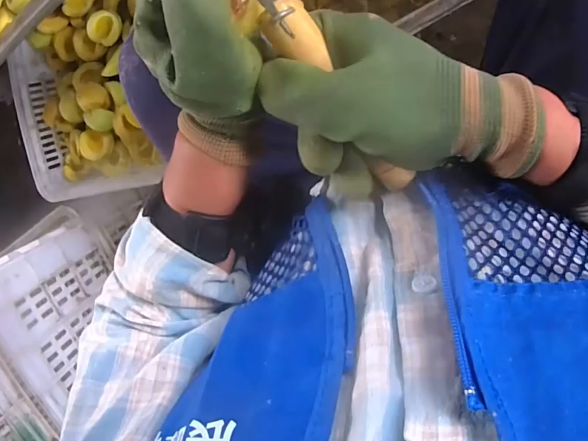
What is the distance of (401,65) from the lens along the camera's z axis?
18.5 centimetres

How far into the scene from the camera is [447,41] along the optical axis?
2.252 ft

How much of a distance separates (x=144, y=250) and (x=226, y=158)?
8.6cm

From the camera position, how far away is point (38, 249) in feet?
2.032

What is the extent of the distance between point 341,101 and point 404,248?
8.0cm

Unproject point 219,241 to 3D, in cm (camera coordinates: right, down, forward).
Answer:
(-4.9, 1.4, 29.4)

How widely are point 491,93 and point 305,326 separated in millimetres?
139

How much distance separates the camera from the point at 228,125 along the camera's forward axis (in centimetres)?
24.8

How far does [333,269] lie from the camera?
0.215 m

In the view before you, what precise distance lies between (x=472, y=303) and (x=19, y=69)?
792 millimetres

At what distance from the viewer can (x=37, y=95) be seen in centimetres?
71.0

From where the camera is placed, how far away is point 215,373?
200mm

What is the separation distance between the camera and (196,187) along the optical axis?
0.888ft

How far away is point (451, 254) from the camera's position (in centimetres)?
18.3

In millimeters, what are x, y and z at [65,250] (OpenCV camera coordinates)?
(-359, 53, 652)

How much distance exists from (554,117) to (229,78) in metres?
0.160

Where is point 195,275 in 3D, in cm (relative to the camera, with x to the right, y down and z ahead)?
(-6.3, 3.6, 28.6)
